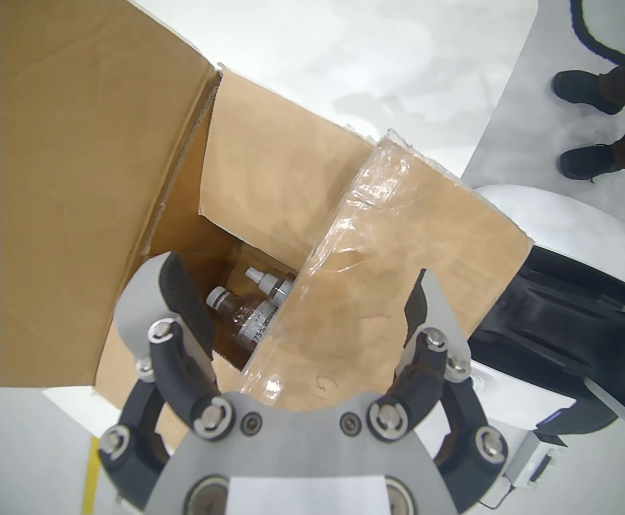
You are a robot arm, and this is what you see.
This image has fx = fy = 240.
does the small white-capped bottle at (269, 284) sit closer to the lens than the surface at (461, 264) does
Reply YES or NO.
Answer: NO
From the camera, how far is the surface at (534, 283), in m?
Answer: 0.566 meters
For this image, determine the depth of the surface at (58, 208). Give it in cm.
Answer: 14.1 centimeters
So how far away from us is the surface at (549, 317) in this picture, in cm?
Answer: 53.9 centimeters
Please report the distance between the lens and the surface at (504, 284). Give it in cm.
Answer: 14.6 centimeters
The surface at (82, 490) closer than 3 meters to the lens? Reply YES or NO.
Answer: YES
